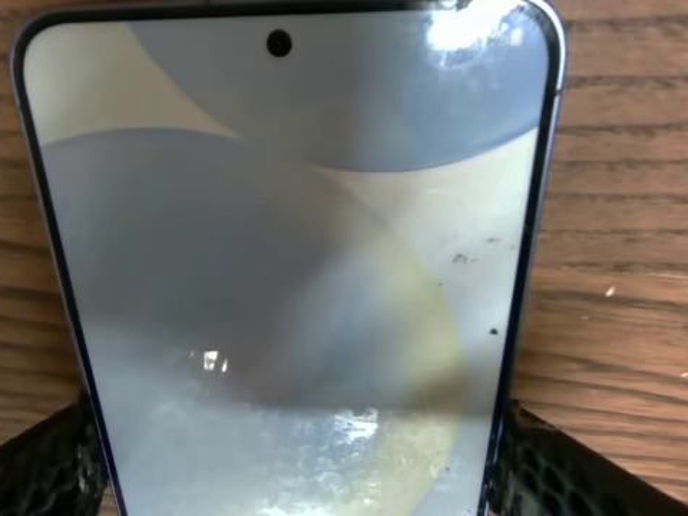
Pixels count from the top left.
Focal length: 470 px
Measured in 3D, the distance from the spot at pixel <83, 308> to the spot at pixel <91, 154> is 2.7 cm.
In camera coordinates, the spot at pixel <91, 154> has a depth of 6.7 cm.
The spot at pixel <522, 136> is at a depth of 7.1 cm.
